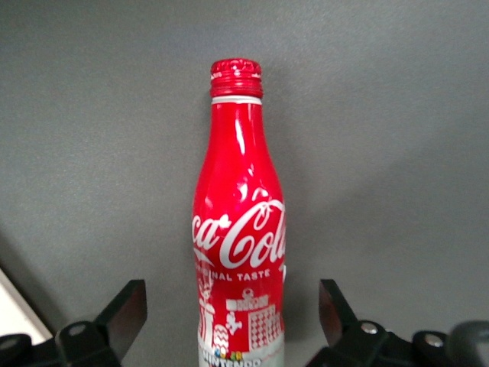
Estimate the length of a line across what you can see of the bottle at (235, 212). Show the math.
Real span ~ 4.6 cm
Edges: (193, 212), (284, 212)
Apparent span = 284 - 193 = 91 px
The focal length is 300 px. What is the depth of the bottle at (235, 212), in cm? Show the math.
Distance from the camera = focal length * real span / apparent span = 300 * 4.6 / 91 = 15.2 cm
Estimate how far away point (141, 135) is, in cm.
18.5
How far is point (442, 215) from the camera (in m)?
0.193
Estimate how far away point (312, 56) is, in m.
0.181
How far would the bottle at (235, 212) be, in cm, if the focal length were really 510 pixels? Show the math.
Distance from the camera = focal length * real span / apparent span = 510 * 4.6 / 91 = 25.8 cm
